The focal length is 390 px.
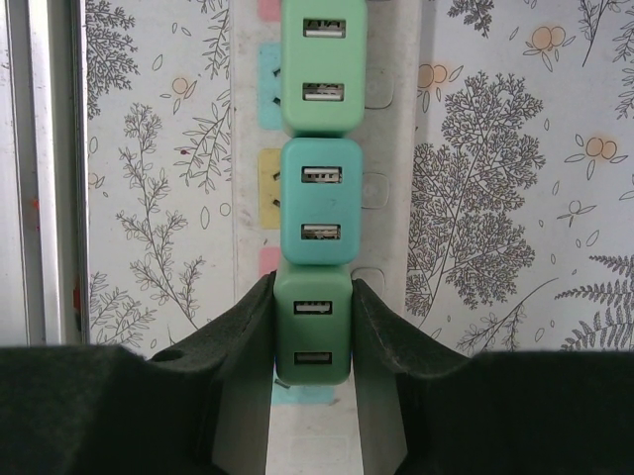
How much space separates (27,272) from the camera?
20.1 centimetres

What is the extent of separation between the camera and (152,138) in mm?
190

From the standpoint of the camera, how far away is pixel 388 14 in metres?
0.155

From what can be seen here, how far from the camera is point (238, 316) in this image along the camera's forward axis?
0.101m

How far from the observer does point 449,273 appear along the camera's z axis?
0.209 meters

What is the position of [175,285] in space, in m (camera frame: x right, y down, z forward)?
(-0.075, 0.026, 0.204)

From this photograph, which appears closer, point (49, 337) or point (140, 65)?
point (140, 65)

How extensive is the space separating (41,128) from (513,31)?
0.769 ft

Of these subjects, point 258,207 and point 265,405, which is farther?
point 258,207

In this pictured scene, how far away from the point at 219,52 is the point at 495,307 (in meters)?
0.194

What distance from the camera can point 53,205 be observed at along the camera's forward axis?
0.641 feet

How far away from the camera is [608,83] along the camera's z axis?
0.193m

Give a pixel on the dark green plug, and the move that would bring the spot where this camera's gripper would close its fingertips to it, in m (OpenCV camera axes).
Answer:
(314, 346), offset (0.000, 0.017, -0.023)

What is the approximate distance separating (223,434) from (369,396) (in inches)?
1.39

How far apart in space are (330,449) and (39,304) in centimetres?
17.0

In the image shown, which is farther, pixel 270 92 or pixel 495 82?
pixel 495 82

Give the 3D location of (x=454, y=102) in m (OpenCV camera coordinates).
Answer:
(0.067, -0.066, 0.192)

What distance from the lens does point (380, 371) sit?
2.82 inches
